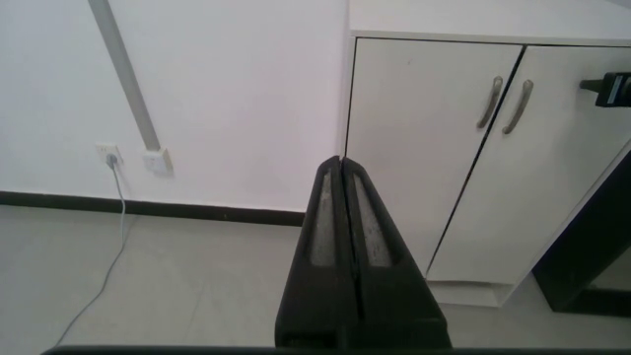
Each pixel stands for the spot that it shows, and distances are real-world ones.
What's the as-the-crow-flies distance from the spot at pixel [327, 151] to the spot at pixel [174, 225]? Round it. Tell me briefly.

It's about 63 cm.

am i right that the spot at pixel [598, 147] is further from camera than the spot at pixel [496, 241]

No.

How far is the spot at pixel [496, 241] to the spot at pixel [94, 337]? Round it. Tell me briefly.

roughly 106 cm

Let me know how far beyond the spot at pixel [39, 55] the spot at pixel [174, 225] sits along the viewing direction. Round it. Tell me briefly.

Looks like 34 cm.

